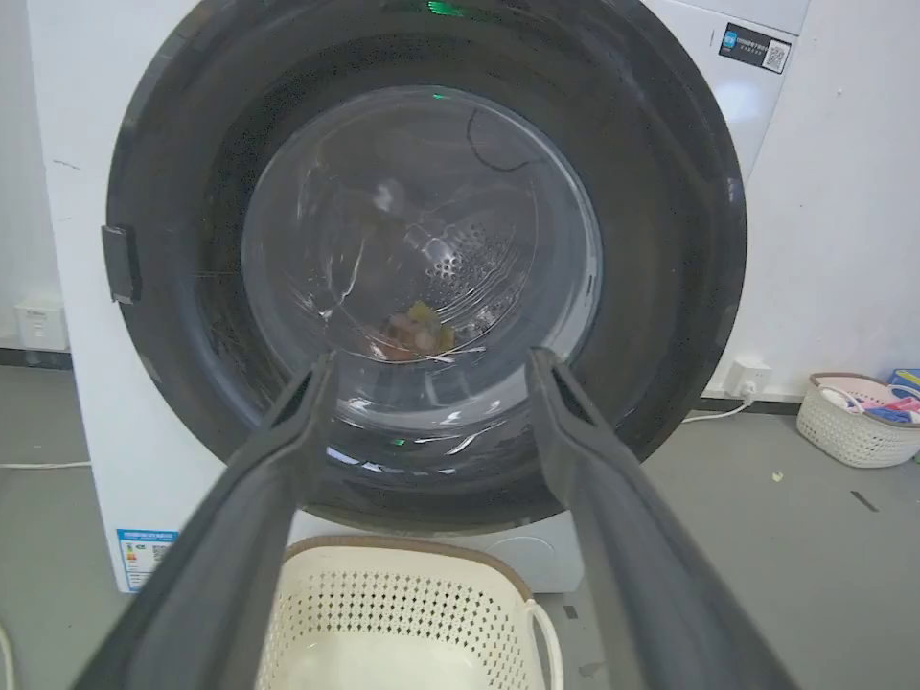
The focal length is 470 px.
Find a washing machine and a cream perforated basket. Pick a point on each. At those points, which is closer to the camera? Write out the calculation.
Washing machine: pixel (412, 185), depth ≈ 43.4 cm
Cream perforated basket: pixel (403, 614), depth ≈ 59.7 cm
Compare the depths: 43.4 < 59.7
Closer: washing machine
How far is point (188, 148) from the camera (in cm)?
35.7
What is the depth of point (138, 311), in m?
0.39
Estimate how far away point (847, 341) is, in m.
1.27
